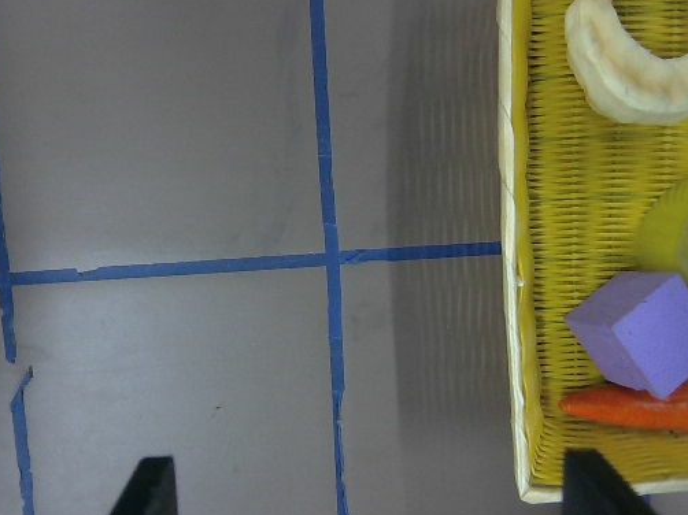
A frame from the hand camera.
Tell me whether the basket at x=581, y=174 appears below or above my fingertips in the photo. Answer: Above
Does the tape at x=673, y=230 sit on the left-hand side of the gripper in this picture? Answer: Nope
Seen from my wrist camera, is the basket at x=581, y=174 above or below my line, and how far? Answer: Up by 7.3 cm
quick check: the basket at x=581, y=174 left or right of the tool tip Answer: Right
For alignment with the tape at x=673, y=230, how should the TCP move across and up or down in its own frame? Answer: Right by 22.8 cm, up by 3.5 cm
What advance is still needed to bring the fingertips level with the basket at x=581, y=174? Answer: 31.6 cm
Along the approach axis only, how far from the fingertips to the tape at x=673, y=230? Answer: 28.0 cm
